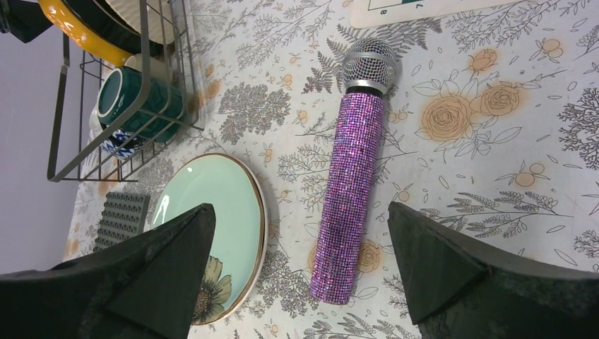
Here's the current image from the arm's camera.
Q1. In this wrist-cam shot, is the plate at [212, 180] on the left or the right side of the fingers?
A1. left

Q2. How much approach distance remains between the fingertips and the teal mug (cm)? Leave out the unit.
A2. 24.6

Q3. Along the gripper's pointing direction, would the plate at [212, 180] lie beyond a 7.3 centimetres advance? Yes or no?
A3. yes

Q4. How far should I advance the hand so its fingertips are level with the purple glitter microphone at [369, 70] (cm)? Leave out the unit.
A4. 15.7

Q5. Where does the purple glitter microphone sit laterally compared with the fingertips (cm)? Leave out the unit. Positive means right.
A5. +5.9

